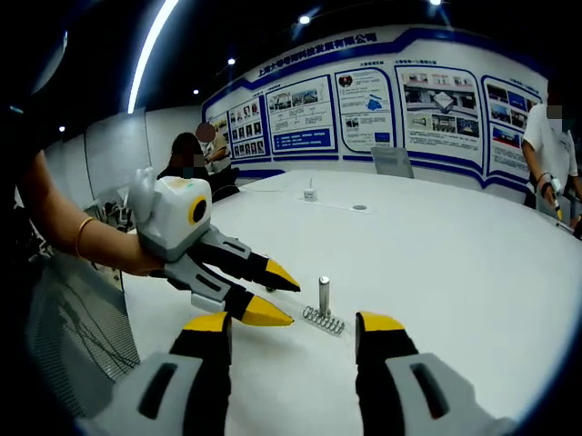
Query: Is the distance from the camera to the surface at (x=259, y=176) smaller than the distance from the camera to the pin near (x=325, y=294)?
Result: No.
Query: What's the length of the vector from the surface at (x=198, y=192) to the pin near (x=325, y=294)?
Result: Just about 16cm.
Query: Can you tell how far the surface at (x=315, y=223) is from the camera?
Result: 46cm from the camera.
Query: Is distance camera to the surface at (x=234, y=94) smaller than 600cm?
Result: Yes.
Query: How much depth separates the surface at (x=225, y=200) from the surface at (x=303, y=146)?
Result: Around 182cm deeper.
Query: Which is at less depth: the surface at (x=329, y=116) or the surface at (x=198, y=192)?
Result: That would be the surface at (x=198, y=192).
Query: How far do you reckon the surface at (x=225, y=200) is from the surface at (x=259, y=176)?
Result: It's about 283cm.
